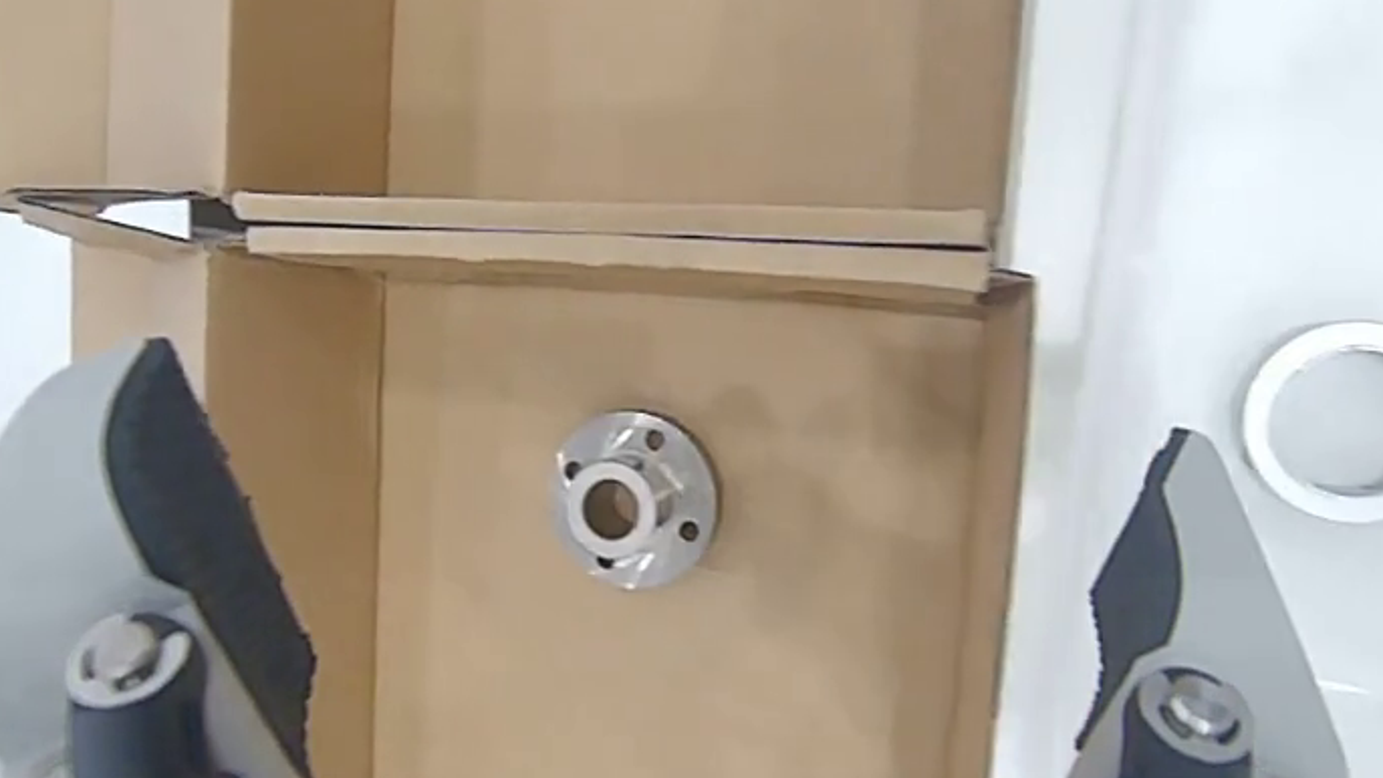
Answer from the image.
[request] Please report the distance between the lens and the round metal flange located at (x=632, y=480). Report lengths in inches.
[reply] 11.2 inches
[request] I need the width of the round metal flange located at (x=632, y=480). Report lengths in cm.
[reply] 4.9 centimeters
